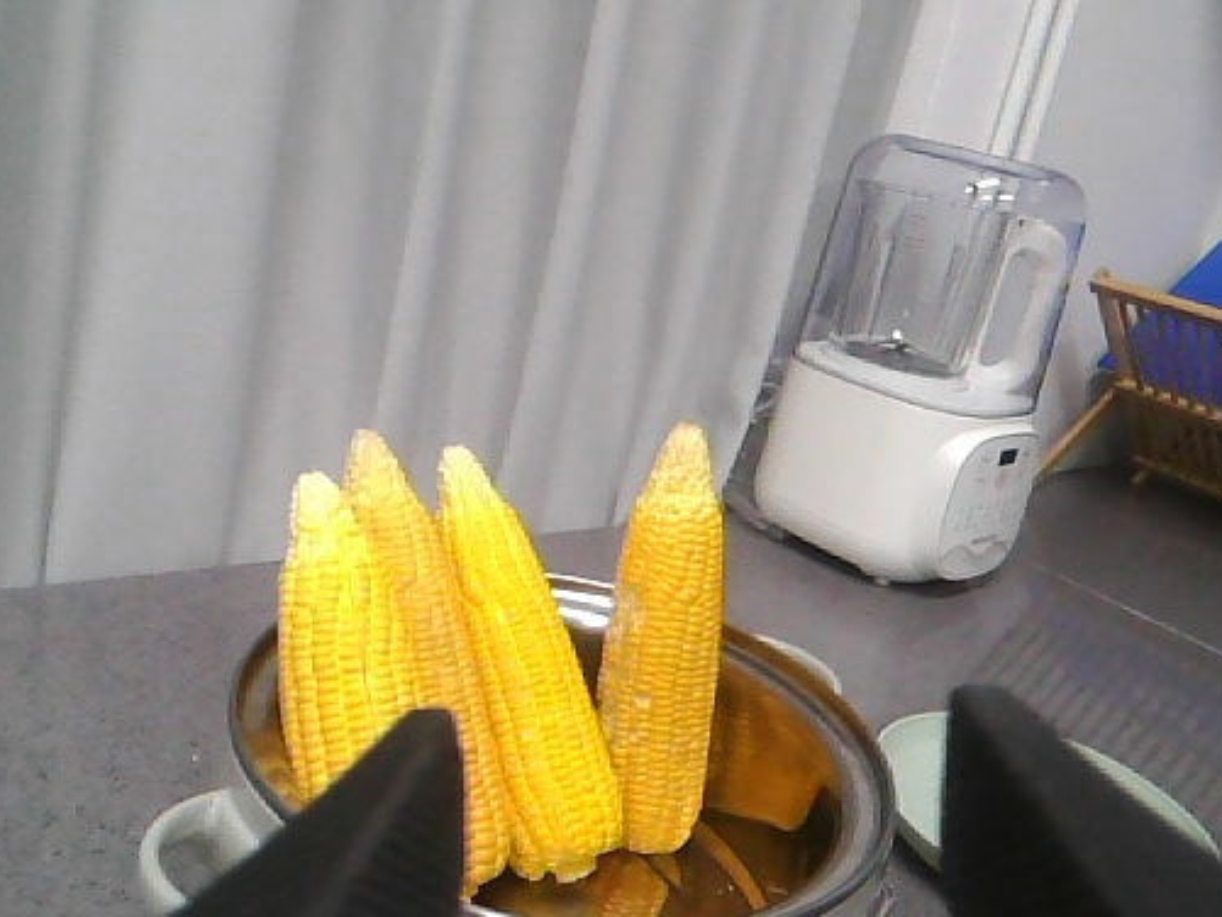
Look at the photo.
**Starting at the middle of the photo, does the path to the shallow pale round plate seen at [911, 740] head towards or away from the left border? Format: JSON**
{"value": "away from"}

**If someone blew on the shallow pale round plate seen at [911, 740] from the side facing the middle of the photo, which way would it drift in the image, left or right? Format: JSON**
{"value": "right"}

